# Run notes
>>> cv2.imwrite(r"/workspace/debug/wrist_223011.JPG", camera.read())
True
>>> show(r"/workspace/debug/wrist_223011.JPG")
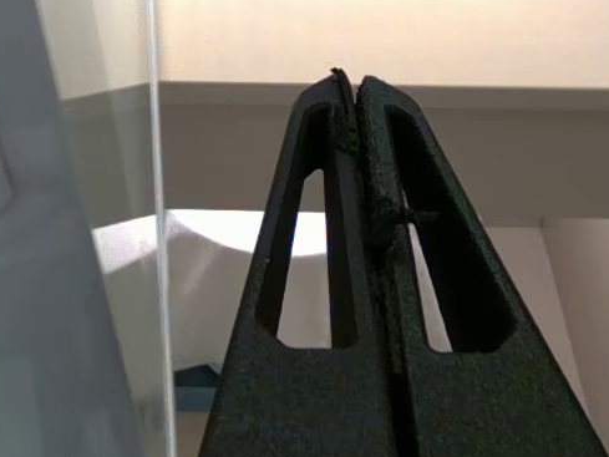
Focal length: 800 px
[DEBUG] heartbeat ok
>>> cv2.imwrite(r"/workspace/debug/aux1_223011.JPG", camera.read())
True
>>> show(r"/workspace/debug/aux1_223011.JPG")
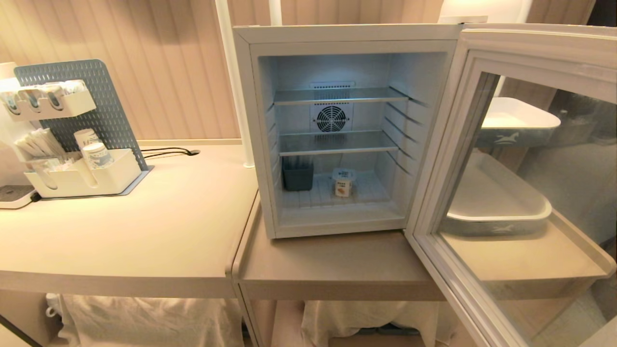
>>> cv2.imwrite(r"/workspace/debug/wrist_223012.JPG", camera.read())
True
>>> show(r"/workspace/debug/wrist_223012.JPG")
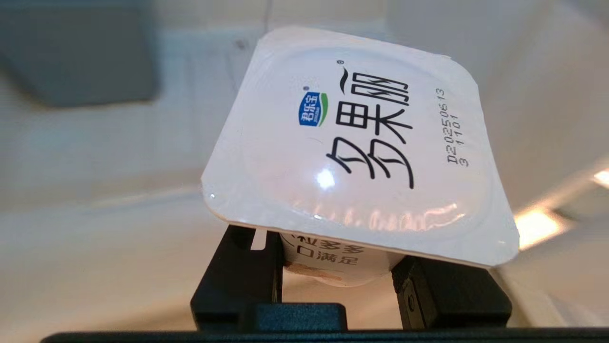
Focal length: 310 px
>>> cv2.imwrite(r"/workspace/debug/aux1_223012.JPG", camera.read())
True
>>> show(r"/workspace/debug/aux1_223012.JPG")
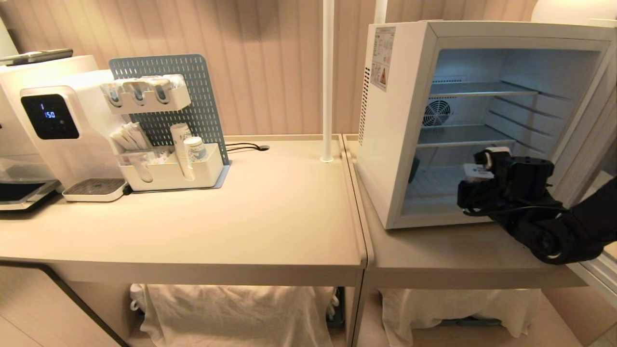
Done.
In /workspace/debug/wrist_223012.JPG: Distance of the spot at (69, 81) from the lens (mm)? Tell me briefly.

About 204 mm.

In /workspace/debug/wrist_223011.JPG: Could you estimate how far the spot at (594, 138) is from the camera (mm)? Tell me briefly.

Estimated at 422 mm.

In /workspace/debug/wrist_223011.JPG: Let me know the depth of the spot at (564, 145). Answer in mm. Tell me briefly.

It's about 426 mm away.

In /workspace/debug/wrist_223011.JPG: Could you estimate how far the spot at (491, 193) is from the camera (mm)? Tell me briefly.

It's roughly 450 mm from the lens.

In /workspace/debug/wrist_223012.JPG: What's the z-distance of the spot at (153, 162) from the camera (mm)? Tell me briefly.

Roughly 207 mm from the viewpoint.

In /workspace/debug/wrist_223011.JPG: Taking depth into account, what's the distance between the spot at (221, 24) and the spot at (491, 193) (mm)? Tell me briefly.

Looks like 175 mm.

